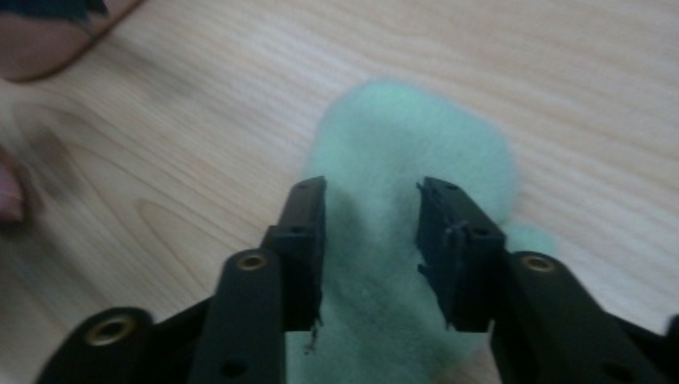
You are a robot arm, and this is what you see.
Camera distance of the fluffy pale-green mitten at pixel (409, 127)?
Seen from the camera, the fluffy pale-green mitten at pixel (409, 127) lies at a depth of 9.8 centimeters.
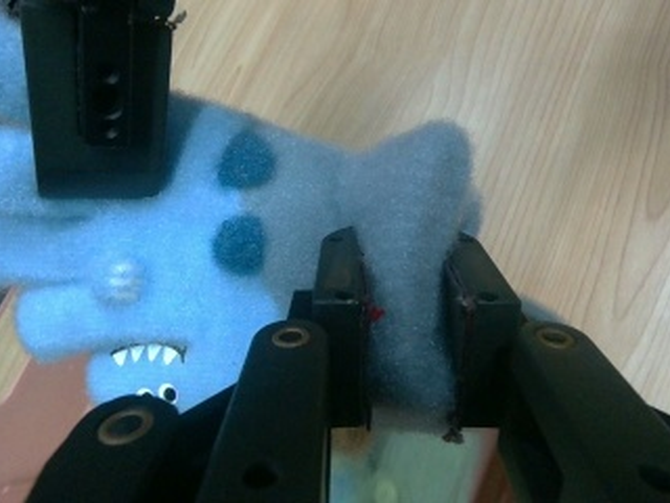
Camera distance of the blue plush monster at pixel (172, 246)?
Seen from the camera, the blue plush monster at pixel (172, 246) lies at a depth of 9.8 centimeters.
